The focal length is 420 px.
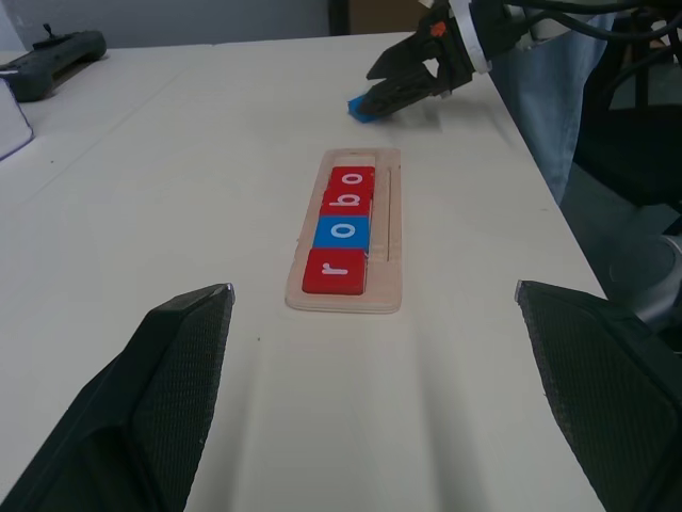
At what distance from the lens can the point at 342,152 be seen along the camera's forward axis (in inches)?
12.02

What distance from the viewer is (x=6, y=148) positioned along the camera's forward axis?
0.354 meters

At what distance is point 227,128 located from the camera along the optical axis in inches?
14.15

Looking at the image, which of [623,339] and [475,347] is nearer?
[623,339]

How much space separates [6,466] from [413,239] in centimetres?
20.0

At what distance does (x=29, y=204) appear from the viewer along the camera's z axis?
292 millimetres

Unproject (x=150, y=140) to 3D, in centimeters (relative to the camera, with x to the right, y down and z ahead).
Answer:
(-16.2, -10.0, 35.4)

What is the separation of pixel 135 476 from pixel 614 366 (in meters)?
0.077

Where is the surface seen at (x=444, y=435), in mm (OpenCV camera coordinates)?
(37, 63, 148)

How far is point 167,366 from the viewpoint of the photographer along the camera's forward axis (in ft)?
0.221

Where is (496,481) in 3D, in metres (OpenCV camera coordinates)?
(0.051, 0.073, 0.135)

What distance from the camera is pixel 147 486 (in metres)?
0.062

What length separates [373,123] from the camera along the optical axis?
0.346 m

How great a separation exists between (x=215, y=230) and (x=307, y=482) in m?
0.157

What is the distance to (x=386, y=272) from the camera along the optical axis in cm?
20.6

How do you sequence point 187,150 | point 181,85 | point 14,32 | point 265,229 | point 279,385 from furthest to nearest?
point 14,32
point 181,85
point 187,150
point 265,229
point 279,385

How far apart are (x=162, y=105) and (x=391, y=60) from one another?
23.6 centimetres

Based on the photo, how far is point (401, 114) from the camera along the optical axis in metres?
0.354

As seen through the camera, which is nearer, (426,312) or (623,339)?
(623,339)

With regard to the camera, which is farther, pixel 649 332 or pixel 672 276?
pixel 672 276

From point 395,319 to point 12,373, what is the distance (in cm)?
17.0

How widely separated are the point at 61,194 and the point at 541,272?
319 millimetres

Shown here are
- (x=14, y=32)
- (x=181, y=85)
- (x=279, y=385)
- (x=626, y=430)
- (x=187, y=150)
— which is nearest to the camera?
(x=626, y=430)
